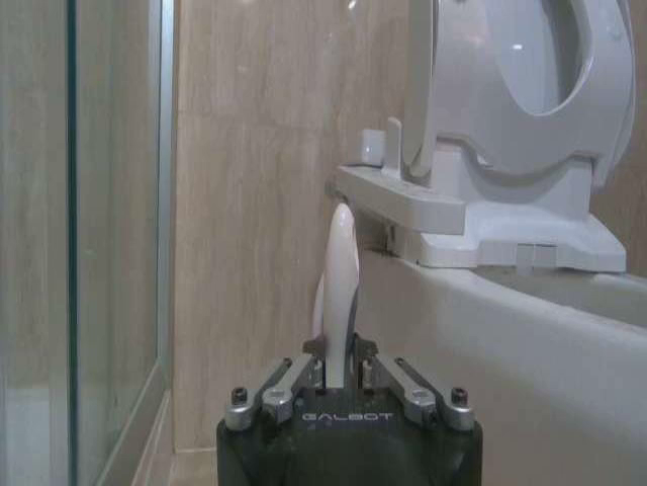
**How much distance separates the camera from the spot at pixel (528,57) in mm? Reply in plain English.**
Maybe 605mm.

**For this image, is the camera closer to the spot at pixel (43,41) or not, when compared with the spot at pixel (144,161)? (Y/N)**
Y.

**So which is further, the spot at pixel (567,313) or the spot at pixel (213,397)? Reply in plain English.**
The farther one is the spot at pixel (213,397).

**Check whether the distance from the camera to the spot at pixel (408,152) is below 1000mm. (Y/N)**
Y.

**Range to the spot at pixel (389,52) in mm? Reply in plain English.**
That's 845mm.

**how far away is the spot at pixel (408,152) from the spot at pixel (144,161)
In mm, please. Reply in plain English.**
Roughly 498mm.

